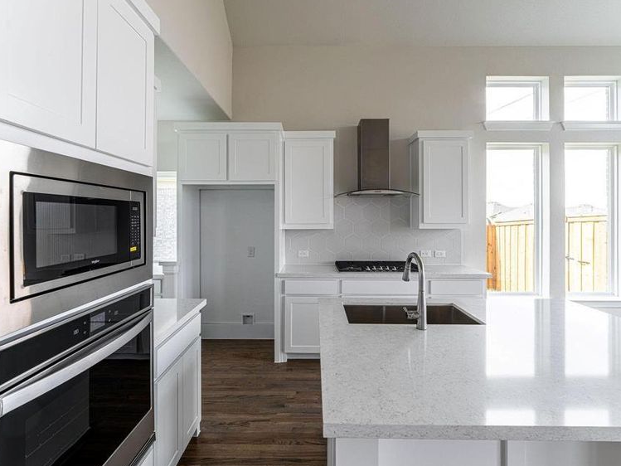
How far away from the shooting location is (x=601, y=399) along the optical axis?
1106 mm

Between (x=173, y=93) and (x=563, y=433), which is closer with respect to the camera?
(x=563, y=433)

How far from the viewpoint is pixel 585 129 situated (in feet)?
14.3

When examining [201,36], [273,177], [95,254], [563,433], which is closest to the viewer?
[563,433]

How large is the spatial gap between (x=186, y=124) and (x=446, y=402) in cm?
360

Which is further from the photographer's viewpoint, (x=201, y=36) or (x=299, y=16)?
(x=299, y=16)

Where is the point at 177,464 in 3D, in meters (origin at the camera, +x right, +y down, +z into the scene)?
(-0.72, 1.26, 2.25)

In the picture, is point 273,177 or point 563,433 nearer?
point 563,433

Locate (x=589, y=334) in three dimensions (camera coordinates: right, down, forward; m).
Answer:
(1.19, 0.43, 1.72)

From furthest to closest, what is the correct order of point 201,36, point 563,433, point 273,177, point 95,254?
point 273,177 → point 201,36 → point 95,254 → point 563,433

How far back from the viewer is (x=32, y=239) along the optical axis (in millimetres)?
889

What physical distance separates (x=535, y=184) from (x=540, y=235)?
0.57 metres

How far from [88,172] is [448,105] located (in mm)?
4119

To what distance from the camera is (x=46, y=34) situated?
3.15ft

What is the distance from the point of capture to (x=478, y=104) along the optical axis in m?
4.41

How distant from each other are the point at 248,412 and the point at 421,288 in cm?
169

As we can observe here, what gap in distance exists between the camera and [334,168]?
4510mm

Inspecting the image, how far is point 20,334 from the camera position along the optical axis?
2.86 feet

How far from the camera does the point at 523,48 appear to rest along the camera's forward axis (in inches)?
173

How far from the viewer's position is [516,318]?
6.56ft

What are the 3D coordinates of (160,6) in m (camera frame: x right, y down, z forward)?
(-0.90, -1.37, 2.48)

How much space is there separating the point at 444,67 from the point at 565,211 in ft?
6.80

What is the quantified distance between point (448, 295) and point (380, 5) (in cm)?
296
